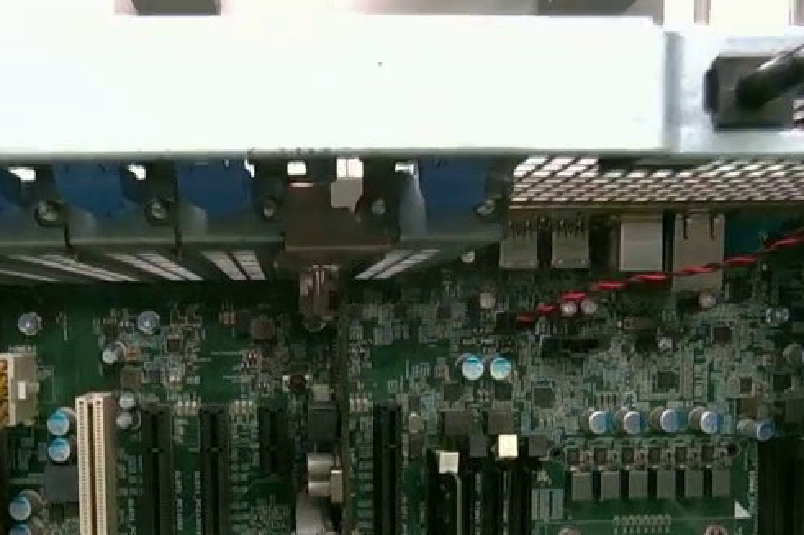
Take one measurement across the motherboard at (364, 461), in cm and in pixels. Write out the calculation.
Real span ≈ 27.2 cm
Opposite edges: (8, 452), (761, 472)
Span in the image = √((761 − 8)² + (472 − 452)²) = 753 px
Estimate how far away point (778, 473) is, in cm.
23.1
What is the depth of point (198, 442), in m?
0.23
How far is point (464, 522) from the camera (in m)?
0.23
